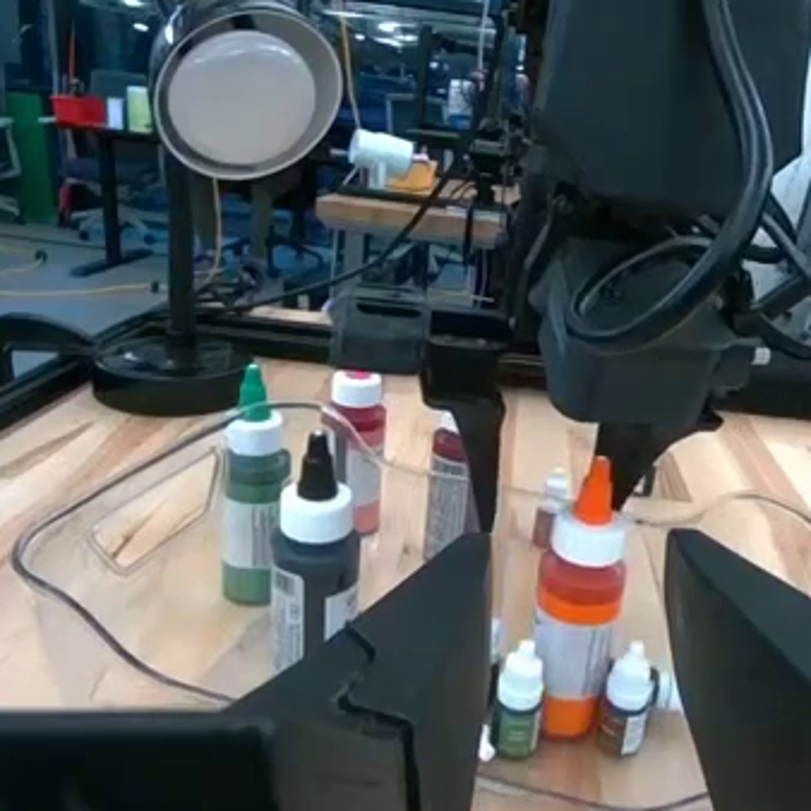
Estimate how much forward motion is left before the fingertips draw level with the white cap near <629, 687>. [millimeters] ~170mm
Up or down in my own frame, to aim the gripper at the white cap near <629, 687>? down
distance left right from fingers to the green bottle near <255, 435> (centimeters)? left: 13cm
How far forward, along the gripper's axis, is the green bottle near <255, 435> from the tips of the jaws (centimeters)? ~25cm
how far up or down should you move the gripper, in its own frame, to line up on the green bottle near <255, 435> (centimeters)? down: 7cm
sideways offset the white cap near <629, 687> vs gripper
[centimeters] right: 4cm
